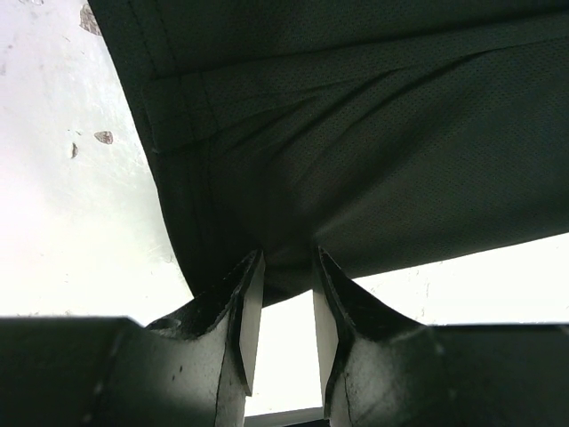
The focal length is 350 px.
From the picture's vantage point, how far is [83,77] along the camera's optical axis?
105 millimetres

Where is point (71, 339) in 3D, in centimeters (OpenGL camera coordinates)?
(-2.1, -1.2, -3.3)

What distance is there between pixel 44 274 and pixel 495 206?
0.196 m

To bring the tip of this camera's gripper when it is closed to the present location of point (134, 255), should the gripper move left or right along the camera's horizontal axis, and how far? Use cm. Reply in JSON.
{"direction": "left", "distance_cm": 6.1}

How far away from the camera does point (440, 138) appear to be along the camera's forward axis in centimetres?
13.5

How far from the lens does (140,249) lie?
0.140m

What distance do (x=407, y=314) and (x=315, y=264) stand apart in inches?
3.41

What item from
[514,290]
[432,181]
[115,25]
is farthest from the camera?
[514,290]

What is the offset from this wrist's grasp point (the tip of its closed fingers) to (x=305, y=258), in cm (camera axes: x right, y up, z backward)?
(0.9, 0.0, -0.4)

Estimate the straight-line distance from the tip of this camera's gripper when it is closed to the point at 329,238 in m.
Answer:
0.021

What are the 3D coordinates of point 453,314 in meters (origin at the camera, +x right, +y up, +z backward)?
(0.096, -0.058, -0.202)

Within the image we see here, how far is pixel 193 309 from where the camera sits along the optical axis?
86 millimetres

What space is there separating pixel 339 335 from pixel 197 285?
89mm

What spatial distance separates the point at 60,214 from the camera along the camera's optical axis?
0.413ft

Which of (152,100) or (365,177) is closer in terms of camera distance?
(152,100)

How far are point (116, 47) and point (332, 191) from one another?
0.086 m

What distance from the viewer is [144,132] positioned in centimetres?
11.4

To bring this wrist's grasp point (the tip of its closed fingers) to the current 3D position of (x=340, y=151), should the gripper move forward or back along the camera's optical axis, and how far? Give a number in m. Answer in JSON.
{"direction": "back", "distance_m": 0.019}

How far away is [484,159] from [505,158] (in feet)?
0.035

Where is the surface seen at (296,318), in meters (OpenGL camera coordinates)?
(0.004, -0.053, -0.179)

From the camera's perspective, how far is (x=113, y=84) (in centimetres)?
10.7

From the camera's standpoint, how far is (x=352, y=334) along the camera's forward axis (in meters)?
0.065

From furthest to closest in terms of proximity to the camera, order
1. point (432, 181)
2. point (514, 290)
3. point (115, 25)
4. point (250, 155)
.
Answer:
1. point (514, 290)
2. point (432, 181)
3. point (250, 155)
4. point (115, 25)

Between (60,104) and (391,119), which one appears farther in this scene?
(391,119)

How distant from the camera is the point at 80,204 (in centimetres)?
12.5

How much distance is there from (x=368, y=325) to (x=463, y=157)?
0.324 feet
